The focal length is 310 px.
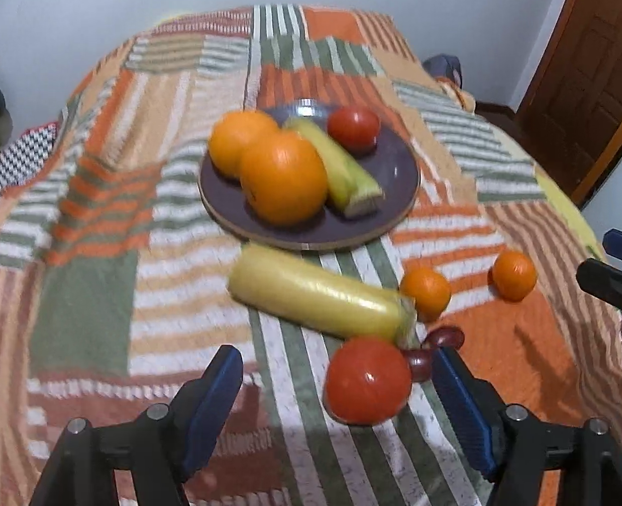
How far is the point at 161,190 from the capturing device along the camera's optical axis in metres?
0.242

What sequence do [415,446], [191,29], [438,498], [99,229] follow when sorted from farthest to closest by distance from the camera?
[191,29]
[99,229]
[415,446]
[438,498]

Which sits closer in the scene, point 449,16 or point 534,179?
point 534,179

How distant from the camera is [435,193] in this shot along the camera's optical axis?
10.12 inches

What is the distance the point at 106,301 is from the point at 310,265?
151 mm

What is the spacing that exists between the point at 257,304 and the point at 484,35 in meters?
1.977

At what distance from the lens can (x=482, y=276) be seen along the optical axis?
0.211 metres

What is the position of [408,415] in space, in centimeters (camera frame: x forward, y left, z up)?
(14.9, -5.3, -9.0)

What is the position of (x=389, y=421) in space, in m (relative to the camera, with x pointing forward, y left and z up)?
(0.147, -0.042, -0.092)

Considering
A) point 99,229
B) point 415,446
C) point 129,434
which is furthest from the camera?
point 99,229

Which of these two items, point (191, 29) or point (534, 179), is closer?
point (534, 179)

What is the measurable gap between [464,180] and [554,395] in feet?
0.707

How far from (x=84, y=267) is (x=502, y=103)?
245.5cm

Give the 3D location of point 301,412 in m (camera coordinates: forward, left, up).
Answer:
(0.151, 0.007, -0.086)

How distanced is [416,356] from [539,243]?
0.190 meters

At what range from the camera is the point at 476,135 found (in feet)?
1.153

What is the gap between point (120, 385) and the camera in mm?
149

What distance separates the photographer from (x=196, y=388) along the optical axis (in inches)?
3.26

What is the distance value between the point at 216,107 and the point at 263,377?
0.298 meters

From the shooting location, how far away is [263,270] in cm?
17.4

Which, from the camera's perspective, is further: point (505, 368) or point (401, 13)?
point (401, 13)

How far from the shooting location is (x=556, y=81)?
50.29 inches

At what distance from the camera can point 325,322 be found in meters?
0.170
